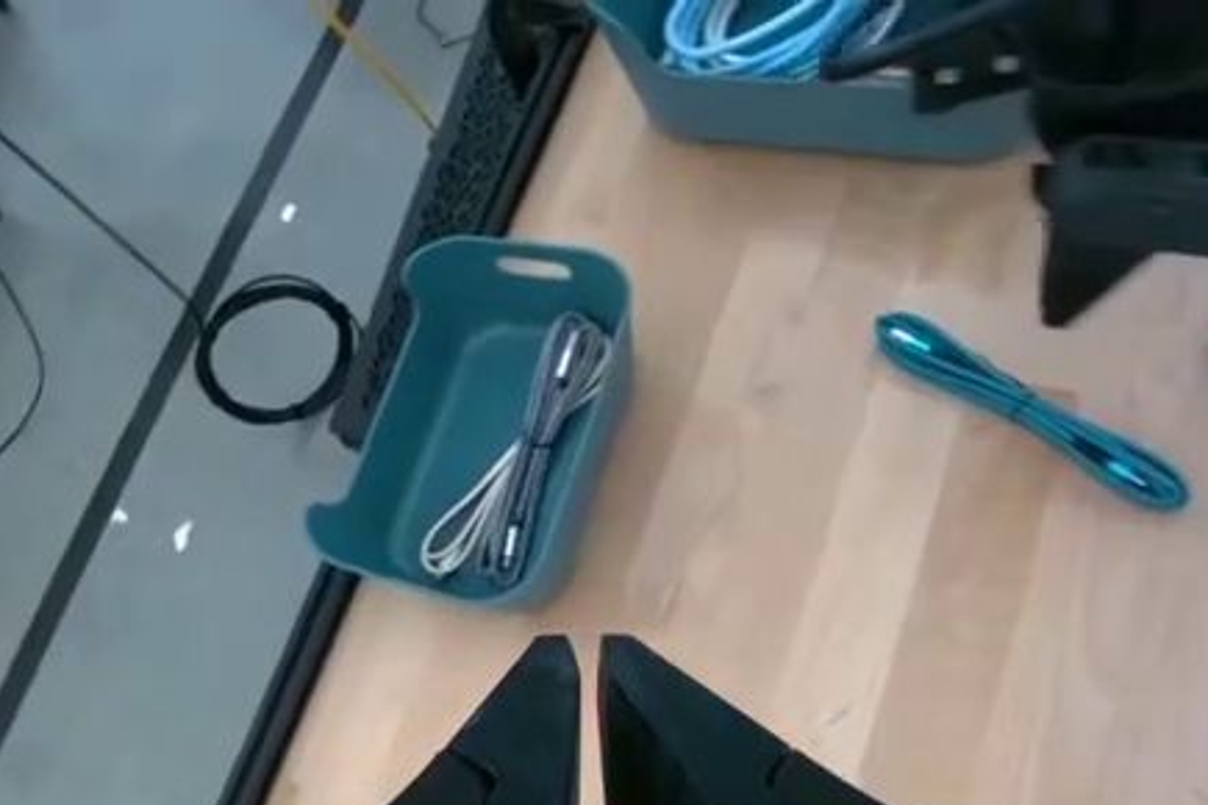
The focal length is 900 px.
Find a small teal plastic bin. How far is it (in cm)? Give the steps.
Position in the image: (853, 115)
Edge pixels: (616, 53), (999, 156)
Size in pixels = sqrt((999 - 616)^2 + (156 - 53)^2) = 397 px
Real size: about 22.7 cm
Depth = focal length * real size / size in pixels = 900 * 22.7 / 397 = 51.5 cm
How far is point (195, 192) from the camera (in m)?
2.02
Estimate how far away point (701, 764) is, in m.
0.07
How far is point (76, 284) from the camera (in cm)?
206.6
